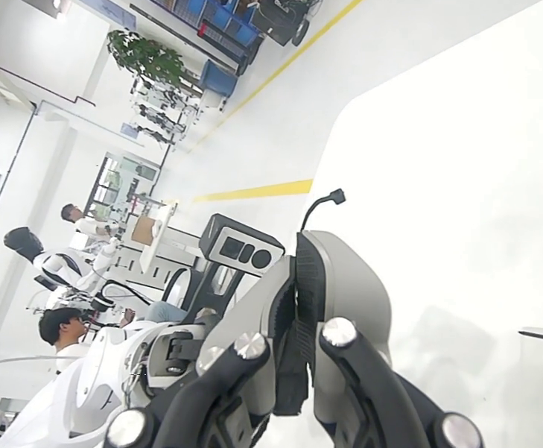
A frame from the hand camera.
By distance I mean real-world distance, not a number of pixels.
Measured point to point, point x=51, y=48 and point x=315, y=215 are 6.626 m apart.
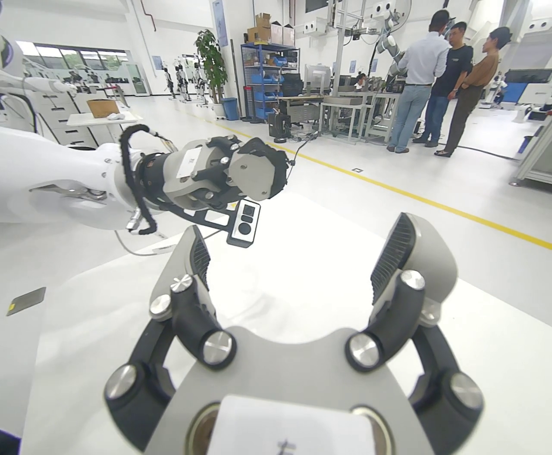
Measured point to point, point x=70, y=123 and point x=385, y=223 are 3.163 m apart.
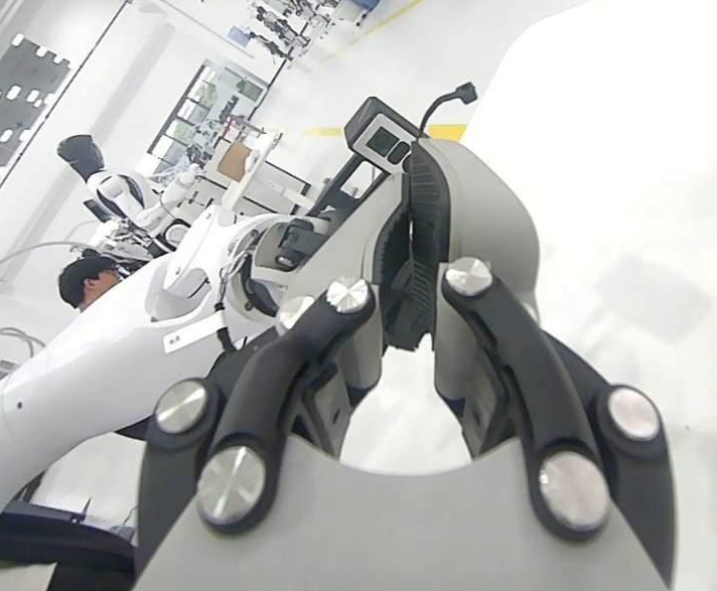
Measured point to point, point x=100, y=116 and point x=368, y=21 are 3.472 m apart.
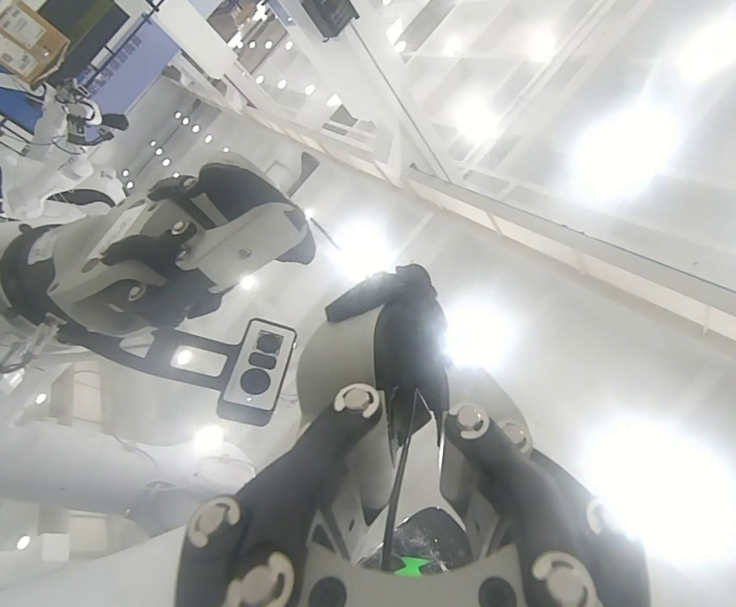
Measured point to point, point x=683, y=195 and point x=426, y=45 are 4.520 m apart.
